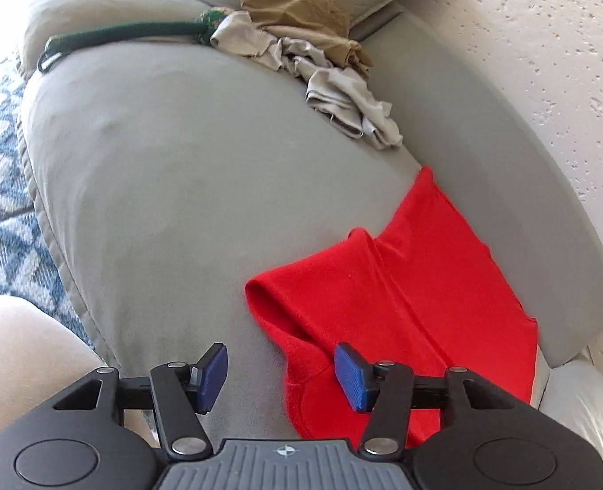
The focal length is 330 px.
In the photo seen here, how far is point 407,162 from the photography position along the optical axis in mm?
537

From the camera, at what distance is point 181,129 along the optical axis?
0.776 ft

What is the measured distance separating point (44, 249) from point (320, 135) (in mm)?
482

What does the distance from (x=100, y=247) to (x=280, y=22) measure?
1.761ft

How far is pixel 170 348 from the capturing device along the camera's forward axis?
0.164 meters

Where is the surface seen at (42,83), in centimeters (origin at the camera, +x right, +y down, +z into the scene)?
(-24.7, -16.5, 21.5)

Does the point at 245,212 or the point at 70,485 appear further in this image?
the point at 245,212

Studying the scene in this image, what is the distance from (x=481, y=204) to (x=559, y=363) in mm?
391

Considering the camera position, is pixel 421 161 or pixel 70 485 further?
pixel 421 161

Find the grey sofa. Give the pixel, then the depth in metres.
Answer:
(173, 181), 0.202 metres

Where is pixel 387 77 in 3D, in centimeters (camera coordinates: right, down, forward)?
(18.8, -36.9, 63.2)

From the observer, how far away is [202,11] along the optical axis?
0.457m

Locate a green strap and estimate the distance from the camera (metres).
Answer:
(124, 34), 0.299 metres

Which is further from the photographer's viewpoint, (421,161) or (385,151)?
(421,161)

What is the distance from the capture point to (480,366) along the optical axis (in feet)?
1.102

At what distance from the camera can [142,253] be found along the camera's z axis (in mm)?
176

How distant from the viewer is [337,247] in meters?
0.235

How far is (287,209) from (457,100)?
1.771 feet

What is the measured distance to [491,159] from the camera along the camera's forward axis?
0.561 meters
